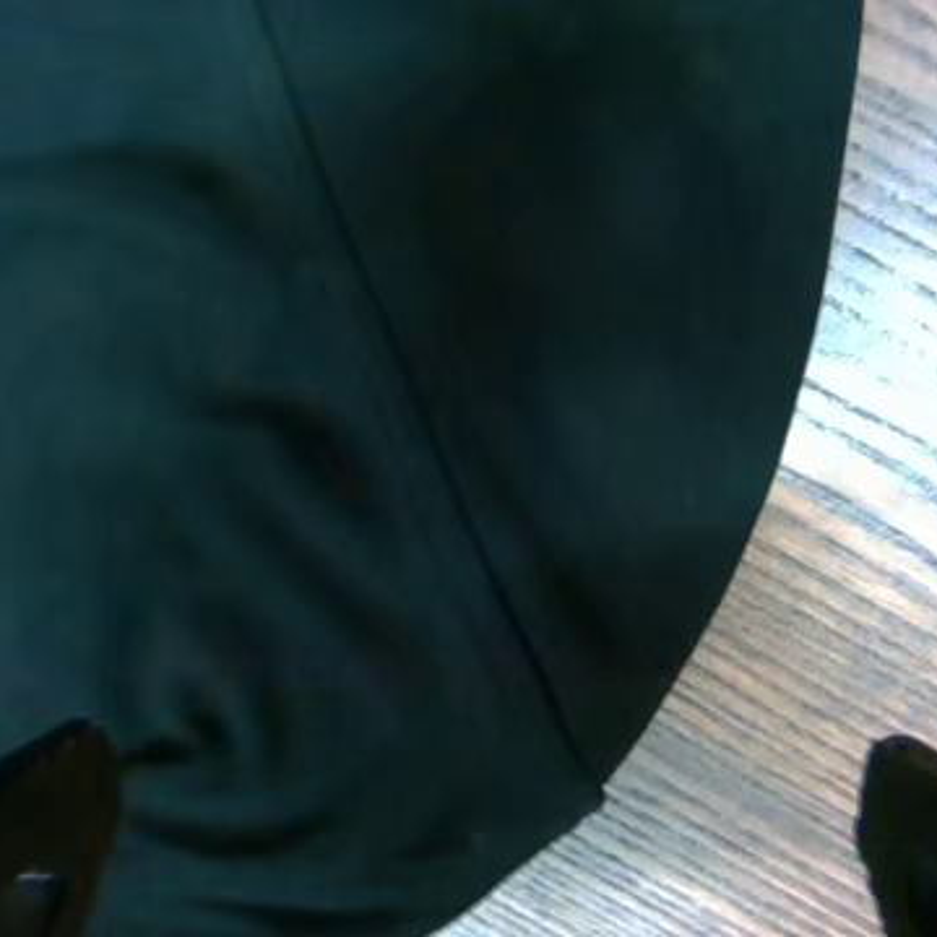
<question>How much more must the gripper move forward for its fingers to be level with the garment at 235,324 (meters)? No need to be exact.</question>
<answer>The along-axis distance from the fingertips to the garment at 235,324 works out to 0.08 m.</answer>
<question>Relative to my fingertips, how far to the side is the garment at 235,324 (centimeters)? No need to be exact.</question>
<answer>The lateral shift required before the jaws line up with the garment at 235,324 is 5 cm to the left.</answer>
